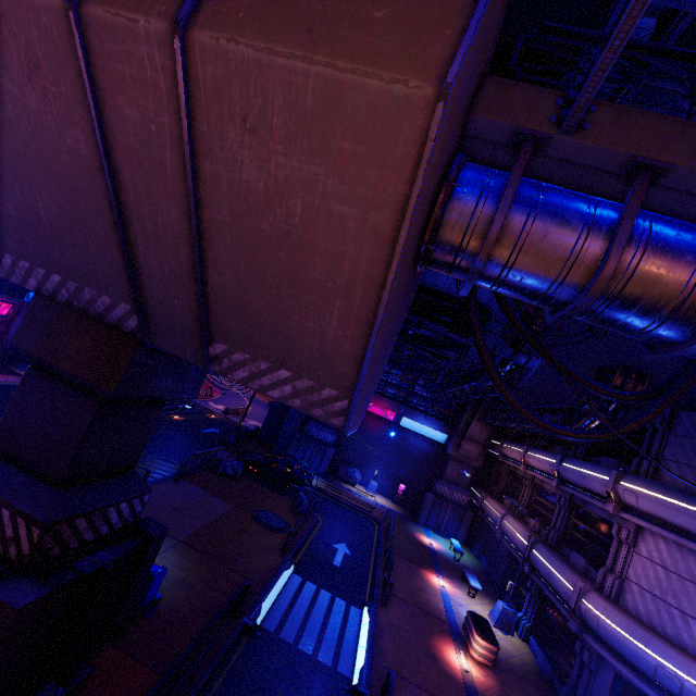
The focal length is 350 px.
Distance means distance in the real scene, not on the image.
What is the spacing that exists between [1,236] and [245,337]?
550cm

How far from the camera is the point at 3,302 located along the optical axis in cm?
2519

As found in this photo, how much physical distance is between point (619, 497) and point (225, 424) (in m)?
32.7

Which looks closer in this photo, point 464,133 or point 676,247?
point 676,247

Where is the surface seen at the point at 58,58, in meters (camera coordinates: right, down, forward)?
(-3.58, -3.58, 4.30)

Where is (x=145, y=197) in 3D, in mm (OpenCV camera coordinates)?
(-2884, -2142, 4949)

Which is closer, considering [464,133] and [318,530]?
[464,133]

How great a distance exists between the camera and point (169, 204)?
486cm

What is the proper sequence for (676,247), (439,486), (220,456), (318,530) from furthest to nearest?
(439,486) → (220,456) → (318,530) → (676,247)

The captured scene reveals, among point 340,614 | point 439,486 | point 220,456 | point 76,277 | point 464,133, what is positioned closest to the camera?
point 464,133

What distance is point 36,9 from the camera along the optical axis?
4066 mm

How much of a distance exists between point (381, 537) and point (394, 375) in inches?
577

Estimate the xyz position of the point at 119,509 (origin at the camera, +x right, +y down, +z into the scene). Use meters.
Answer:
(-5.43, 3.83, 8.26)

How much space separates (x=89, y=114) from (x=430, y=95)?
4.43m

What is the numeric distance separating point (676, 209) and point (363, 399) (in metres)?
5.58

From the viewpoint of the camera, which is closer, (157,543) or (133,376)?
(133,376)

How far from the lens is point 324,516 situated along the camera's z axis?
2319 cm

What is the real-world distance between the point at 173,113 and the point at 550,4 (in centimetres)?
6970

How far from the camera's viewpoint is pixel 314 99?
11.5 feet

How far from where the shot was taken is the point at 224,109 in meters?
3.88

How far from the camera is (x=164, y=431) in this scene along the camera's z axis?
87.0ft

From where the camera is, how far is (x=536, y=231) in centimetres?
484

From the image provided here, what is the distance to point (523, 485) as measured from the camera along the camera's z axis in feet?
82.0
